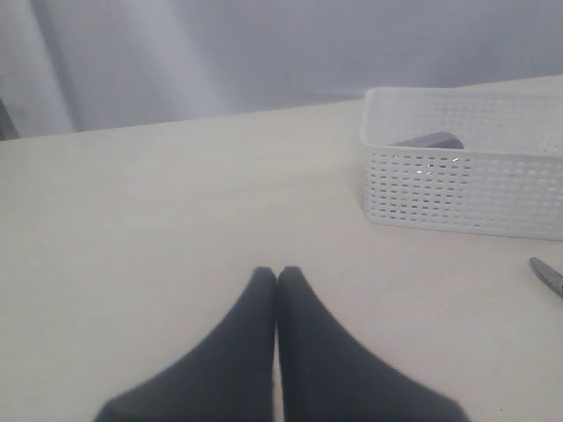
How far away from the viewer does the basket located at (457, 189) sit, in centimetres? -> The basket located at (457, 189) sits about 36.4cm away.
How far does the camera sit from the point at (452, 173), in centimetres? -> About 35.8cm from the camera.
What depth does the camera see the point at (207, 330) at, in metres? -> Its depth is about 0.332m.
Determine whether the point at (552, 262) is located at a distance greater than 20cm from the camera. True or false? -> True
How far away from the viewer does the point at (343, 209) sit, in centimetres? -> Around 45.0cm.
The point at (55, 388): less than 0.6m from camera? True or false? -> True
